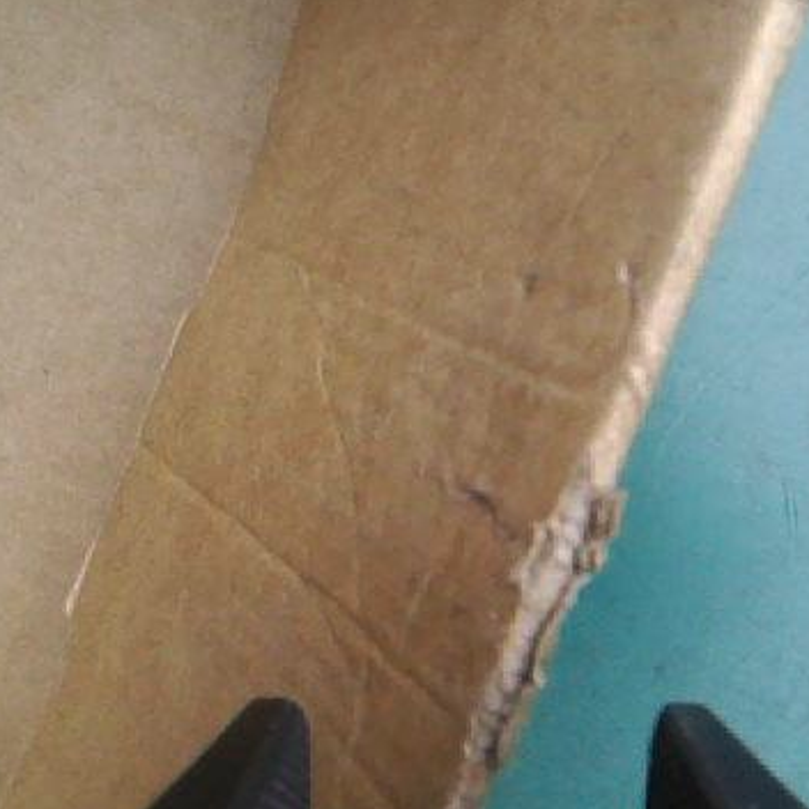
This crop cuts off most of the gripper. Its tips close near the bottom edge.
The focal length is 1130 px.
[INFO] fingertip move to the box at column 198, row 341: left 5.1 cm, up 2.4 cm and forward 10.3 cm
